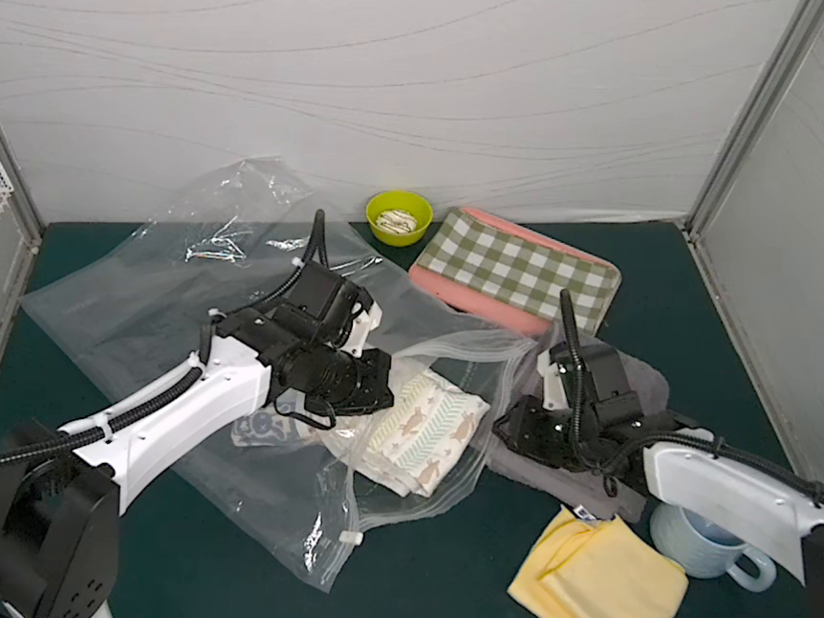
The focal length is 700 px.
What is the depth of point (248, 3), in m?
0.952
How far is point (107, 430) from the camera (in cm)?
48.9
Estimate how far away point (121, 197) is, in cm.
121.7
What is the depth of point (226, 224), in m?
1.175
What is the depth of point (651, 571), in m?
0.853
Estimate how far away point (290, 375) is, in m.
0.629
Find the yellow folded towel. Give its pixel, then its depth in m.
(606, 585), 0.840 m
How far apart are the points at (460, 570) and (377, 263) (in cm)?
47.2
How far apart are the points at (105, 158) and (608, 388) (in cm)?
84.8
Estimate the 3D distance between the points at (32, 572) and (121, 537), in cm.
5.9
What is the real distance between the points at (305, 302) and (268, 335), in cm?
7.0
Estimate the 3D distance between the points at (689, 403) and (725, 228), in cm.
38.2
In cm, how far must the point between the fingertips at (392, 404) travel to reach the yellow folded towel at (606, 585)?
33.6
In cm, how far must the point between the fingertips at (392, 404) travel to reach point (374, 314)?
11.4
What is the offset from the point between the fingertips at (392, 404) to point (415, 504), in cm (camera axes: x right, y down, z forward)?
3.4, 13.9, 5.5
